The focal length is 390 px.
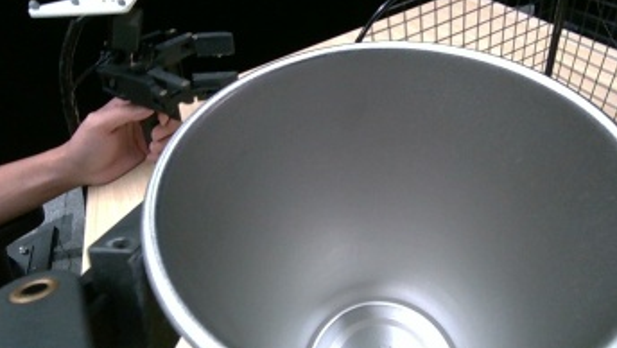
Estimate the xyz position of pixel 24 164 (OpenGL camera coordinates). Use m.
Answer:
(-0.285, 0.011, -0.412)

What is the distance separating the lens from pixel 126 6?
1.096 feet

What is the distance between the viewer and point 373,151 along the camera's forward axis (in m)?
0.109

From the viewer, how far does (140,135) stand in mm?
443

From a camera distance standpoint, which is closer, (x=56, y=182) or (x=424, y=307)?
(x=424, y=307)

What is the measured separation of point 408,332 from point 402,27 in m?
0.522

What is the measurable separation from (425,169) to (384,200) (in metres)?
0.017

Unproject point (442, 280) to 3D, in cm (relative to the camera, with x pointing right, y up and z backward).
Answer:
(4.1, -3.2, -11.7)

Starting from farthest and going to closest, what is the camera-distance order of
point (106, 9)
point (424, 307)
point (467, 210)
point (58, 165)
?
point (58, 165) → point (106, 9) → point (424, 307) → point (467, 210)

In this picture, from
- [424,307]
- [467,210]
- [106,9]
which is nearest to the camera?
[467,210]

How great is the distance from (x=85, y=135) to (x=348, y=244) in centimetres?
35.7

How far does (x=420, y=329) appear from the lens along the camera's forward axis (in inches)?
4.76

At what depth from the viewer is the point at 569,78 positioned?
15.53 inches

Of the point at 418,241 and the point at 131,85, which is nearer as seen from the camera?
the point at 418,241

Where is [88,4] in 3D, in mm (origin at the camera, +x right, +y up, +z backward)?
(-184, 143, -335)

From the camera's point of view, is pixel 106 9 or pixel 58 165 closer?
pixel 106 9

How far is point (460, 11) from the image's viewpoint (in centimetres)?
55.4

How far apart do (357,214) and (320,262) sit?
0.019 metres

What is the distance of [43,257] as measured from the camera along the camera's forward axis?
1313mm

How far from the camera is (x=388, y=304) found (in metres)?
0.129

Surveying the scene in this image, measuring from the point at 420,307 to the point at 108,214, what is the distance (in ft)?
1.220

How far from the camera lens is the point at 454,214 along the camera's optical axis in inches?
4.18

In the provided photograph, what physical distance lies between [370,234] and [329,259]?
15 mm
